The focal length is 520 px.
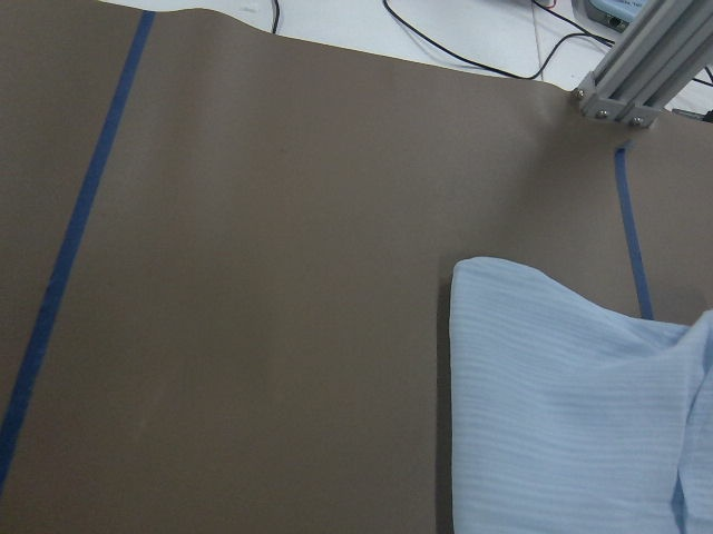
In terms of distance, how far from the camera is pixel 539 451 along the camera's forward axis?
31.7 cm

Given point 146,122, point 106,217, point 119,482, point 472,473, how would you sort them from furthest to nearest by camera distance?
point 146,122, point 106,217, point 472,473, point 119,482

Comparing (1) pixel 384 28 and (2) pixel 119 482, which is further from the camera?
(1) pixel 384 28

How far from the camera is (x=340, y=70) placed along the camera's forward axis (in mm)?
422

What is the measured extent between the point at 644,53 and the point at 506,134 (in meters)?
0.112

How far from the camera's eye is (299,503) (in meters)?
0.281

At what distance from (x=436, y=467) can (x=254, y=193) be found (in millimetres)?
213

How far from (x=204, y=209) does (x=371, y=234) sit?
0.374 feet

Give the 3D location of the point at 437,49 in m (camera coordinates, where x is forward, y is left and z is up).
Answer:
(0.609, -0.094, 0.260)

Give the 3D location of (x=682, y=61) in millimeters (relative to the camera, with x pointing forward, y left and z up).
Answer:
(388, -245, 157)

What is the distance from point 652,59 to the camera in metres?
0.392

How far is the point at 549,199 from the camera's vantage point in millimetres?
403

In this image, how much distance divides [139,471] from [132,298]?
3.90 inches

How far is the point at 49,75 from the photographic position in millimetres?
368

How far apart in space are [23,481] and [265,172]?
23.0 centimetres

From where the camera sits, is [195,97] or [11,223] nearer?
[11,223]

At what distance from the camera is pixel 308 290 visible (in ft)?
1.096

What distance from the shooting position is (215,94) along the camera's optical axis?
38.8 cm

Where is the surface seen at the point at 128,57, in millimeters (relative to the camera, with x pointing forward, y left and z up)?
(388, 171, 160)

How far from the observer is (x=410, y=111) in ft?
1.367

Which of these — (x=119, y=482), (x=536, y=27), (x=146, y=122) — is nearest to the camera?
(x=119, y=482)

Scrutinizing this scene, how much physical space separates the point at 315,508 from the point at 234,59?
0.329 m

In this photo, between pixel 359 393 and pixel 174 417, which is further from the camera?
pixel 359 393
